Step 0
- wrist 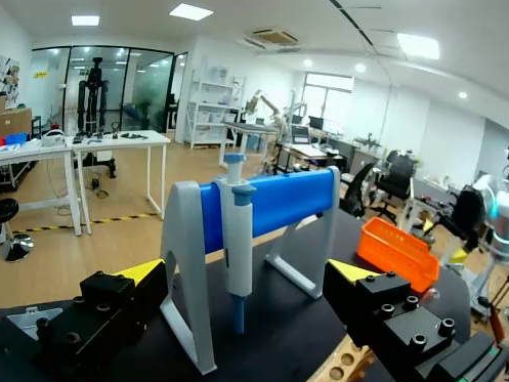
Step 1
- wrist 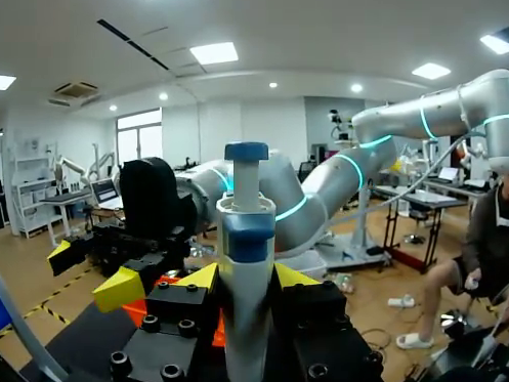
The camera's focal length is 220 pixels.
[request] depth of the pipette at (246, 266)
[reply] 0.09 metres
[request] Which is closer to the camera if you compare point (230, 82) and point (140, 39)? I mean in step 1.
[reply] Point (140, 39)
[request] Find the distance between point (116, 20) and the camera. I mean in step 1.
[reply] 1.31 metres
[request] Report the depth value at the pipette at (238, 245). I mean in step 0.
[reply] 0.20 metres
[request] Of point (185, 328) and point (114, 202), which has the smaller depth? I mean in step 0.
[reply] Point (185, 328)
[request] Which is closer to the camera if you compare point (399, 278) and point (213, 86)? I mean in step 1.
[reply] Point (399, 278)
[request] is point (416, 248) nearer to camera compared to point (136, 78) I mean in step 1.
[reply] Yes
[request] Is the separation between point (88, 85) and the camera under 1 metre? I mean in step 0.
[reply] No
